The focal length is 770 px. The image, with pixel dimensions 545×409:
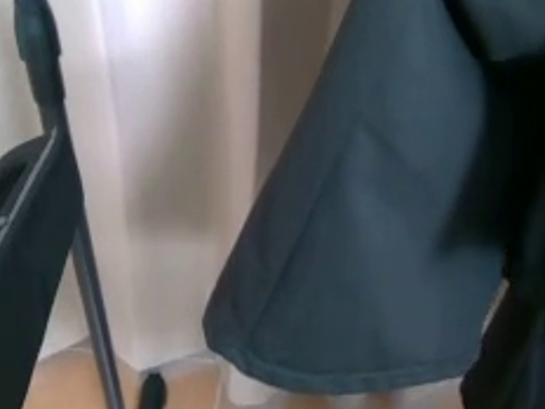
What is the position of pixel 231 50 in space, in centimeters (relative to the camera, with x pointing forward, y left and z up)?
(80.9, 4.3, 16.3)

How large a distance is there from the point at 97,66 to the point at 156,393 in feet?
2.24

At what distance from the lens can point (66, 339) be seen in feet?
4.27

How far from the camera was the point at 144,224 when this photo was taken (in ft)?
3.44

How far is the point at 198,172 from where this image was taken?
0.97 metres

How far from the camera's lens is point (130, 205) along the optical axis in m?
1.02

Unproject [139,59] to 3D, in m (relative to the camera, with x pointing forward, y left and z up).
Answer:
(0.845, 0.145, 0.159)

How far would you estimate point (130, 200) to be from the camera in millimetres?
1016

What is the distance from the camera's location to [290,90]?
840mm

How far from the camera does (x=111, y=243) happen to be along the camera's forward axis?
1.07m

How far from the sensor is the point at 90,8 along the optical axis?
0.79 m

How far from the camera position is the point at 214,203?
100.3 cm

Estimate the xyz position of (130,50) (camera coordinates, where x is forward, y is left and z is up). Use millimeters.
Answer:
(838, 154, 168)
